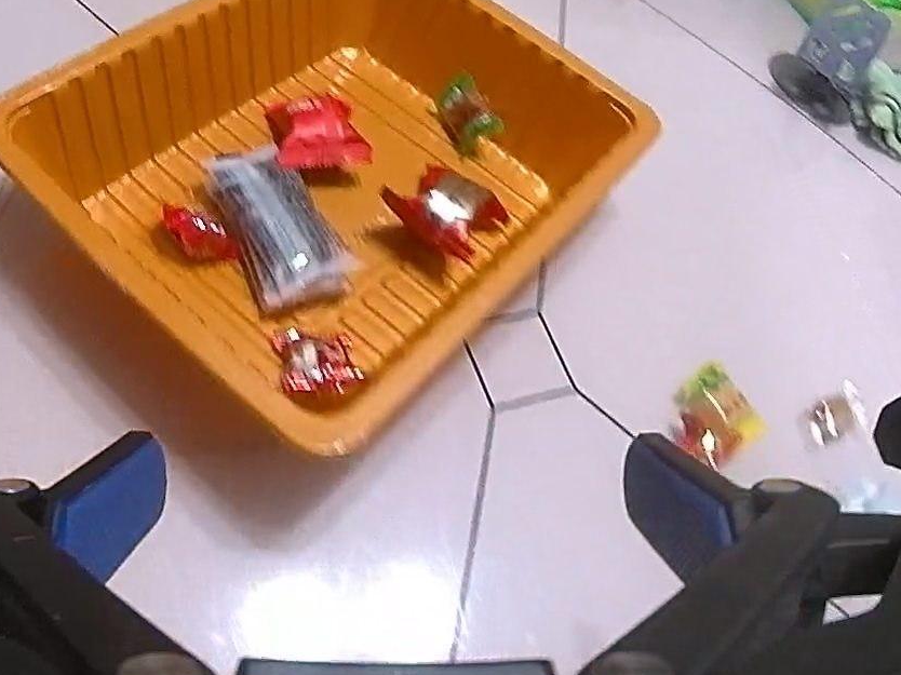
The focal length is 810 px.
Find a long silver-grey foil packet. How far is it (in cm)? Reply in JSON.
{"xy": [277, 234], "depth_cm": 35.9}
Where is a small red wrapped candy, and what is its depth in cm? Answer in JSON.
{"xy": [197, 234], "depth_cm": 35.6}
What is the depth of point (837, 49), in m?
0.56
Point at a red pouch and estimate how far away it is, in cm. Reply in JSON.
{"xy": [317, 135], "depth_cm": 39.9}
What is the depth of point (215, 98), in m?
0.42
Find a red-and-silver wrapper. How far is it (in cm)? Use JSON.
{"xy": [456, 202], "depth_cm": 38.1}
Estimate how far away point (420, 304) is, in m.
0.38
